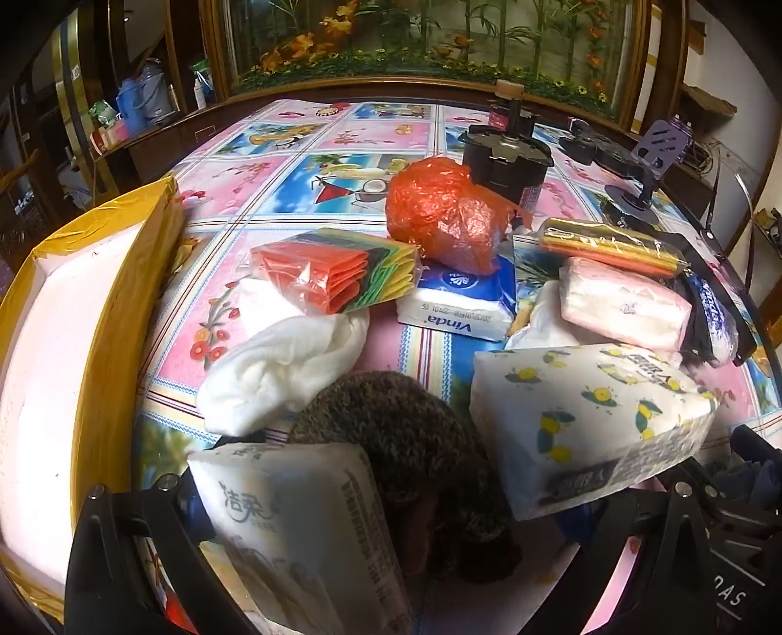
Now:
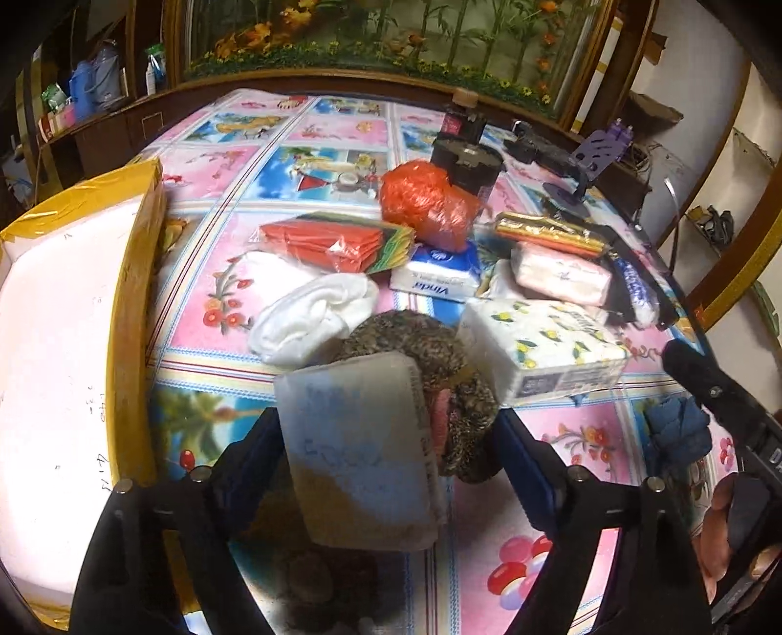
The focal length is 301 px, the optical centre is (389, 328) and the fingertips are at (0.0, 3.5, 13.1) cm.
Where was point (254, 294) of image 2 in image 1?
[242, 327]
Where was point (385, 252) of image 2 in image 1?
[373, 281]
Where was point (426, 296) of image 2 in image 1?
[445, 332]
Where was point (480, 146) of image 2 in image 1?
[522, 139]
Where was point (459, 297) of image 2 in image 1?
[486, 334]
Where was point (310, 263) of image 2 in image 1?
[290, 295]
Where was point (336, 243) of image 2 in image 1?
[303, 274]
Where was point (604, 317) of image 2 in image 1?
[679, 360]
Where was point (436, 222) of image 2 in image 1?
[448, 237]
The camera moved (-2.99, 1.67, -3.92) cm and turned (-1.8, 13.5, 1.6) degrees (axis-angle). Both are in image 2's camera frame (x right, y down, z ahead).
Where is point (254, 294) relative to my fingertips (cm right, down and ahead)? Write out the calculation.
In image 1: (242, 327)
Lens distortion: small
With the camera's turn undone = (242, 327) rotated by (1.8, -13.5, -1.6) degrees = (140, 322)
Shift in x = 140 - 254 = -114 px
Pixels from centre = 140 - 389 = -249 px
Depth = (focal length * move right - pixels from centre * move ahead) / shift = (301 * (-2.99) - (-249) * (-3.92)) / (-114) = (-899.99 - 976.08) / (-114) = -1876.07 / (-114) = 16.5 cm
Right of the camera ~ -8.0 cm
Down from the camera ~ -2.0 cm
Offset = (right, down, depth) - fingertips = (-8.0, -2.0, 16.5) - (0.0, 3.5, 13.1) = (-8.0, -5.5, 3.4) cm
If I closed now, would that point be between the fingertips? no
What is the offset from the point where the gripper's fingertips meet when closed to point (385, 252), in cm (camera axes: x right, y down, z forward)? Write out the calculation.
In image 1: (373, 281)
Lens distortion: small
With the camera's turn undone = (373, 281) rotated by (1.8, -13.5, -1.6) degrees = (298, 271)
Shift in x = 298 - 385 = -87 px
Pixels from centre = 298 - 389 = -91 px
Depth = (focal length * move right - pixels from centre * move ahead) / shift = (301 * (-2.99) - (-91) * (-3.92)) / (-87) = (-899.99 - 356.72) / (-87) = -1256.71 / (-87) = 14.4 cm
Right of the camera = (x - centre x) * depth / focal length = (385 - 389) * 14.4 / 301 = -0.2 cm
Down from the camera = (y - centre y) * depth / focal length = (252 - 328) * 14.4 / 301 = -3.6 cm
Offset = (right, down, depth) - fingertips = (-0.2, -3.6, 14.4) - (0.0, 3.5, 13.1) = (-0.2, -7.1, 1.3) cm
If I closed now, would that point be between the fingertips? no
